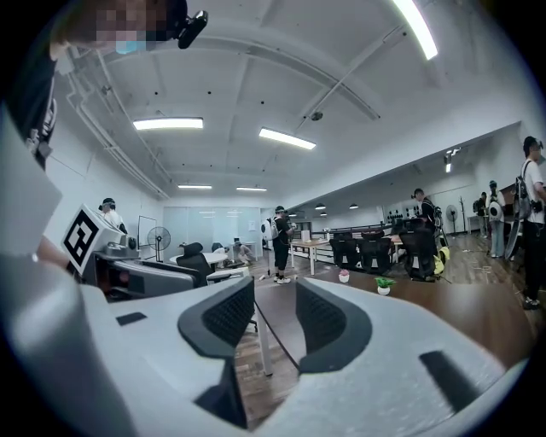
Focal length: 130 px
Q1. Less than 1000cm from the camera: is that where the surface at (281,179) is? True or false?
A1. true

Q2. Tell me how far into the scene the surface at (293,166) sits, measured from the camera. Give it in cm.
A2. 506.3cm

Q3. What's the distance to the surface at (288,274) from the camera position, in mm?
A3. 3112mm

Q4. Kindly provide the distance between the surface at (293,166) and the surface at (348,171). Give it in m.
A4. 2.457m

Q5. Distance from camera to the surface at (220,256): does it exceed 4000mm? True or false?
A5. false

